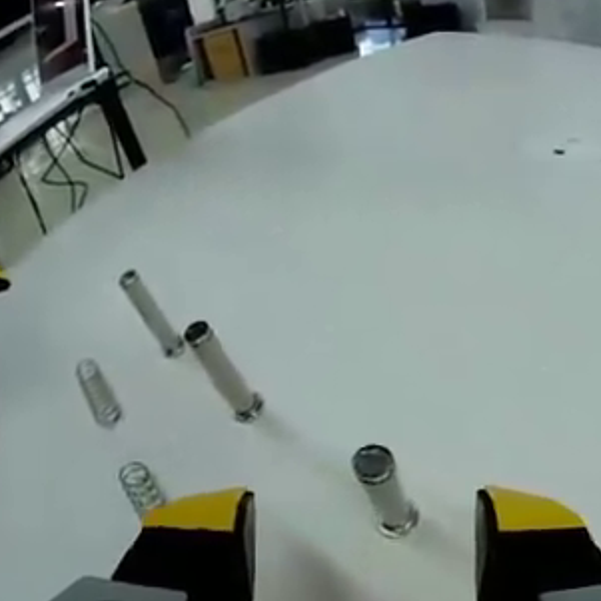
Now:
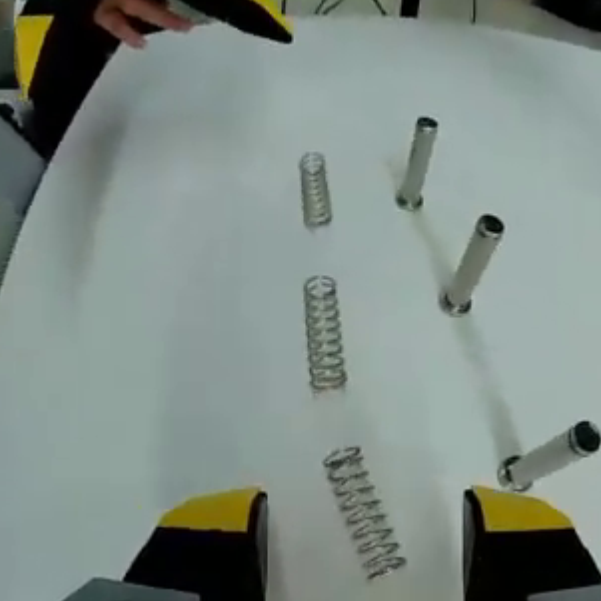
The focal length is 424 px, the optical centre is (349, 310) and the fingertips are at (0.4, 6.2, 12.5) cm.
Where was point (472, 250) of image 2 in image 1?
[204, 363]
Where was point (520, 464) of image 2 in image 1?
[377, 507]
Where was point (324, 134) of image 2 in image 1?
[87, 337]
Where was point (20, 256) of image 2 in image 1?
out of view
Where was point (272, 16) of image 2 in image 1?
out of view
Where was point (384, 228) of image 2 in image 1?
[165, 385]
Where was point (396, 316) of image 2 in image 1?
[203, 454]
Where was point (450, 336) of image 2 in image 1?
[258, 439]
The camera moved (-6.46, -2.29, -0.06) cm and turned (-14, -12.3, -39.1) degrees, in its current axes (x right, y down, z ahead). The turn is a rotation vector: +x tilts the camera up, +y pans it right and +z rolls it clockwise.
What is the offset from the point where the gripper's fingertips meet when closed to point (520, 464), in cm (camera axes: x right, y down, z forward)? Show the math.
Same point in image 1: (377, 507)
Lens distortion: too large to triangulate
Depth ≈ 15.2 cm
Right of the camera ≈ 6.8 cm
Down from the camera ≈ 6.2 cm
Offset = (right, down, depth) − fingertips = (6.8, 6.2, 15.2) − (0.4, 6.2, 12.5) = (6.4, 0.0, 2.7) cm
Between the fingers? no
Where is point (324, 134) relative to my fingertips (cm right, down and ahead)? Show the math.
Same point in image 1: (87, 337)
Lens distortion: too large to triangulate
Depth ≈ 28.6 cm
Right of the camera ≈ -1.8 cm
Down from the camera ≈ -12.6 cm
Offset = (right, down, depth) − fingertips = (-1.8, -12.6, 28.6) − (0.4, 6.2, 12.5) = (-2.2, -18.8, 16.1) cm
Between the fingers? no
